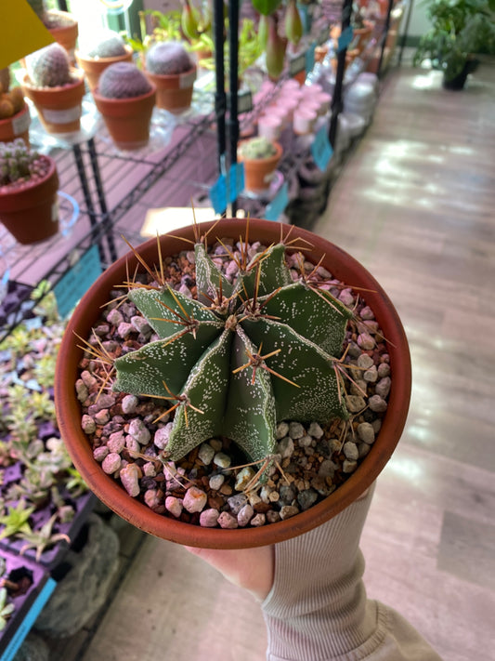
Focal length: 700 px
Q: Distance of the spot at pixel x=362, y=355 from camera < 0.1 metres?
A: no
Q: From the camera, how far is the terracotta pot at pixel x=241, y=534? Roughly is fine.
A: The camera is 0.31 metres from the terracotta pot at pixel x=241, y=534.
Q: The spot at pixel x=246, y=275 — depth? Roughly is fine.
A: Depth: 0.32 metres.
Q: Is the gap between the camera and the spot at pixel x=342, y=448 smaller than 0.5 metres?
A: yes
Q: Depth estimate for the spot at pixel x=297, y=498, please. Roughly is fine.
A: 0.32 metres, roughly.
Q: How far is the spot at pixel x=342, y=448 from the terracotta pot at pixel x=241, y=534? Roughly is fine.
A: approx 0.06 metres
